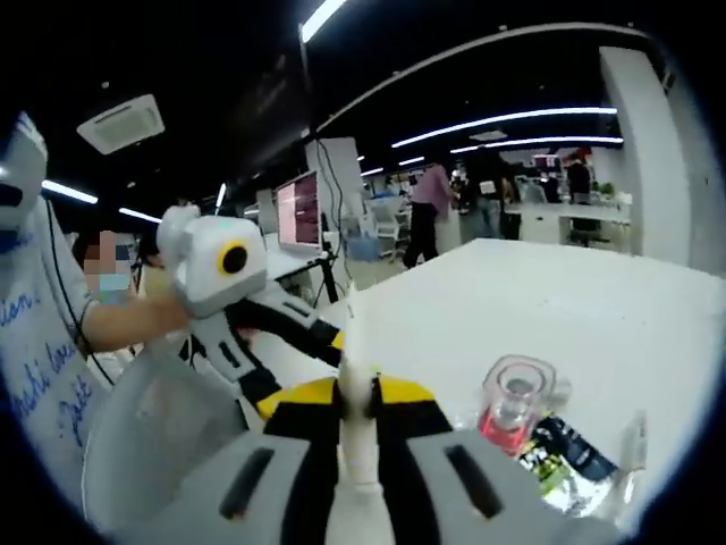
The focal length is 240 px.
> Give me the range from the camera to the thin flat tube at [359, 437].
0.10m.
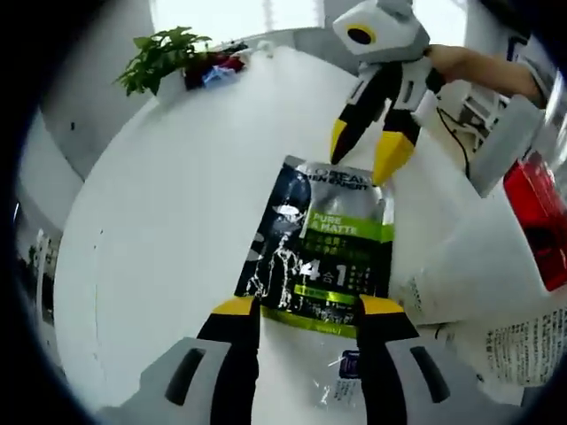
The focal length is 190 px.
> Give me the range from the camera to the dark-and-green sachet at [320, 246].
0.15m.
